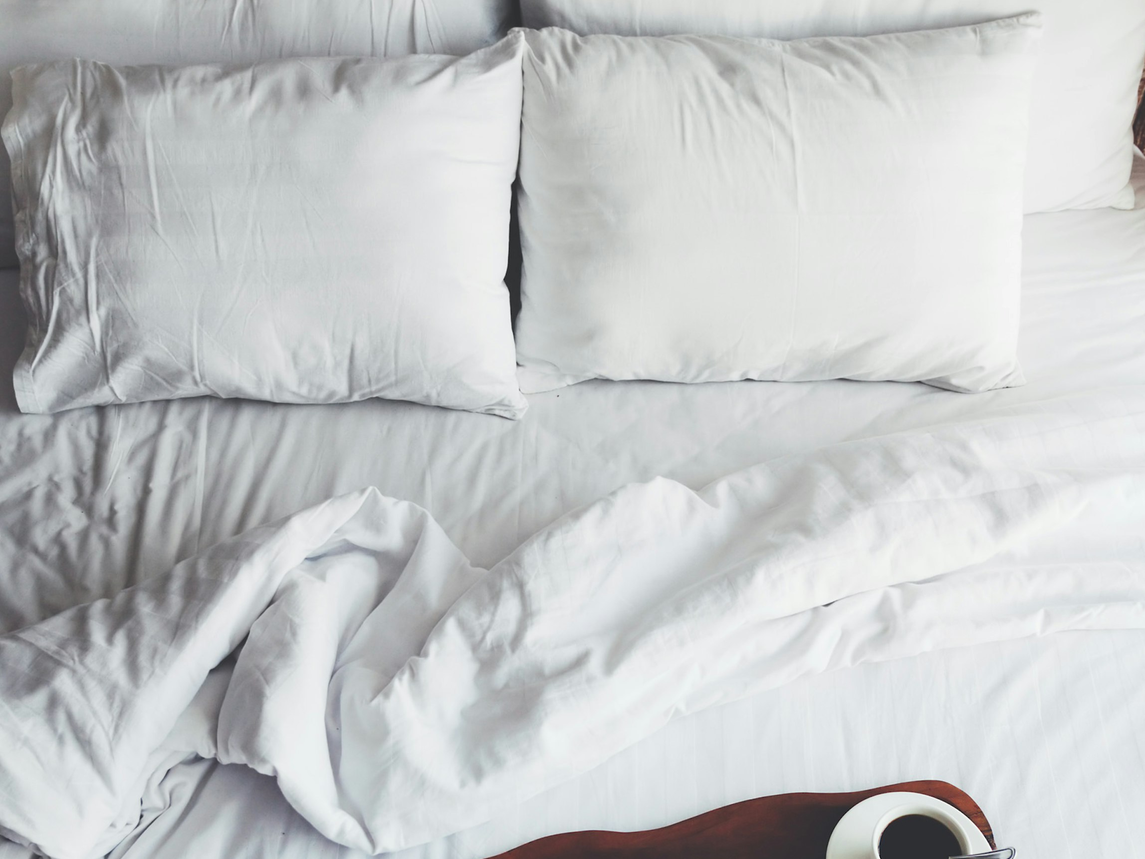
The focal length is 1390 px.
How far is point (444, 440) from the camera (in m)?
1.54
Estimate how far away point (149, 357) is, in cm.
150.4
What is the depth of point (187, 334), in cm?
149.1
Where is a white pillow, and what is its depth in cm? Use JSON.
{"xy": [772, 206], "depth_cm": 146.9}
